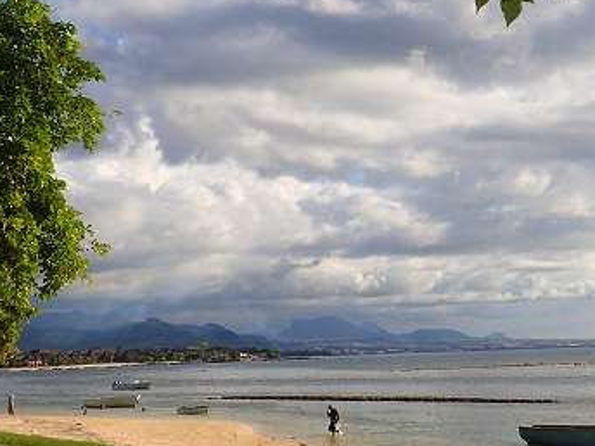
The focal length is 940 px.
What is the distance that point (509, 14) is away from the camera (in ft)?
15.3

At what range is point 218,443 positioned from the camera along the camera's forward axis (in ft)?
160

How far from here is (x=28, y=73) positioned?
20.9 meters

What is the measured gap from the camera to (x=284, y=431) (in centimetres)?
6379

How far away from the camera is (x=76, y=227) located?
26.5 meters

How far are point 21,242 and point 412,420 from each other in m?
52.5

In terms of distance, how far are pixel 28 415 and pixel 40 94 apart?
56.8 m

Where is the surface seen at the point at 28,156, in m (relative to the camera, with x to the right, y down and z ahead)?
(-5.38, -1.39, 19.95)

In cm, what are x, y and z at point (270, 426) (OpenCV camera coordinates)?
(-167, 1425, 6882)

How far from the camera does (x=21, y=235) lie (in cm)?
2384

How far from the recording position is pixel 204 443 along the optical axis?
1888 inches

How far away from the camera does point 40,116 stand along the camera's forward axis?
2090 cm

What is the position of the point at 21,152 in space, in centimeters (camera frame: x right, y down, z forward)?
(-550, -146, 1990)

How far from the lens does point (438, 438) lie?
188ft
